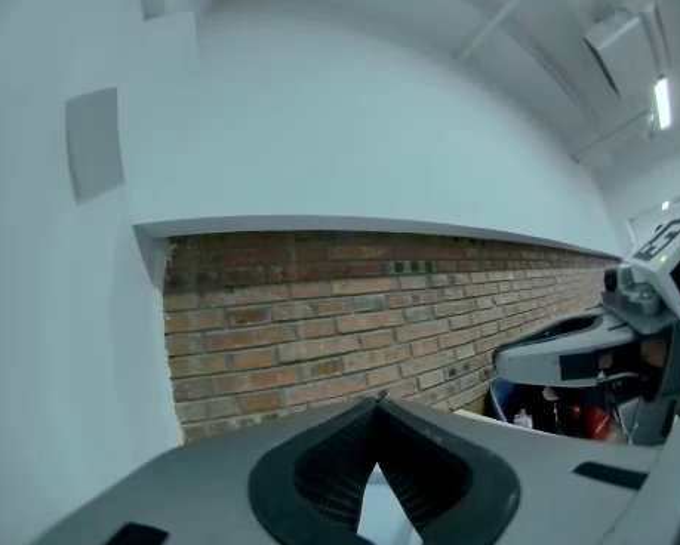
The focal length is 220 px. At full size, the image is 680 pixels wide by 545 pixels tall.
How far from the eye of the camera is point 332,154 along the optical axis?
0.621 m

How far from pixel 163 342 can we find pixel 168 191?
0.379 m

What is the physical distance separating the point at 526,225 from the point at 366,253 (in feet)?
2.748

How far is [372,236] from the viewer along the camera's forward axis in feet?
2.512

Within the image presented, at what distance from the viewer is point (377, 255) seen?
0.750m

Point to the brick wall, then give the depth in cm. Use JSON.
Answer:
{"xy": [322, 325], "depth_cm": 63.7}

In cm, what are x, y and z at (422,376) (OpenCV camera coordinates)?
(27.3, 34.9, 66.5)

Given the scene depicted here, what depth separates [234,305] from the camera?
1.933 feet

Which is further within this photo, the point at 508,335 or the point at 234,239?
the point at 508,335

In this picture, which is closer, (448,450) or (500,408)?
(448,450)

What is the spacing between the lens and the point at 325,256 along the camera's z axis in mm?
700

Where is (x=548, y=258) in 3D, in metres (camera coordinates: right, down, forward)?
(1.374, -0.125, 1.122)

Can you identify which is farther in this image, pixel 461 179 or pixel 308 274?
pixel 461 179

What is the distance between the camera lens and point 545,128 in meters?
1.663

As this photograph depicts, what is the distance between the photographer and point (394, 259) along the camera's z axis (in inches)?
30.14

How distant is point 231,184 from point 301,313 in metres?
0.383

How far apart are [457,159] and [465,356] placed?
2.629 feet

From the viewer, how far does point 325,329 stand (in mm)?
635
